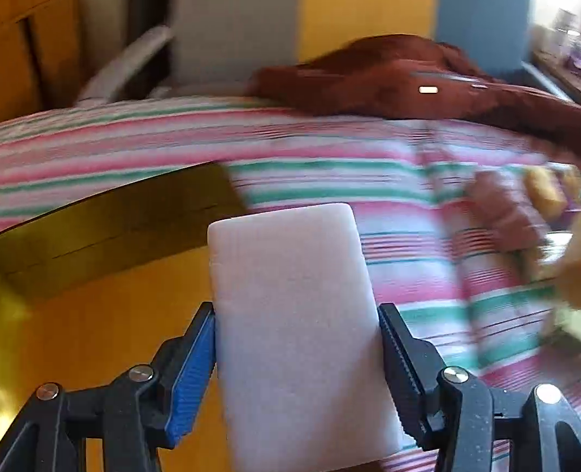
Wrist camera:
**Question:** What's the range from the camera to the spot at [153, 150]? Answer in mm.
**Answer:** The depth is 370 millimeters.

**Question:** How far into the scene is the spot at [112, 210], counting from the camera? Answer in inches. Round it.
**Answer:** That's 10 inches.

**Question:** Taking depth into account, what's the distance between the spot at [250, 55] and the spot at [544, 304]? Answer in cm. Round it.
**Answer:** Around 91 centimeters.

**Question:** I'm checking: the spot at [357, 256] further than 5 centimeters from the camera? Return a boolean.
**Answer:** True

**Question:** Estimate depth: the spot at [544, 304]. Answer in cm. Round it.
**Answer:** Depth: 25 centimeters.

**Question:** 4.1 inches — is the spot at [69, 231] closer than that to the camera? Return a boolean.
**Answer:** False

